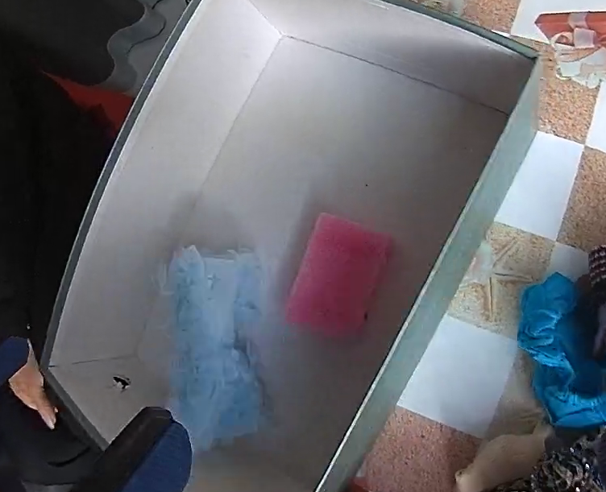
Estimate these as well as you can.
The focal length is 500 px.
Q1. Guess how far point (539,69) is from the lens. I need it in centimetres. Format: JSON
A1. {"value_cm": 19.1}

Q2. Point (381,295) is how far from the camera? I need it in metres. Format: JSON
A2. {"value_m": 0.303}

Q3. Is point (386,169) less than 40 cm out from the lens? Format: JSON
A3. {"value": true}

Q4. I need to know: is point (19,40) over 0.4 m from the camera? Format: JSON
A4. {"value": true}

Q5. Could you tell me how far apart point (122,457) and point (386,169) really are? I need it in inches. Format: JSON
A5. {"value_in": 10.1}

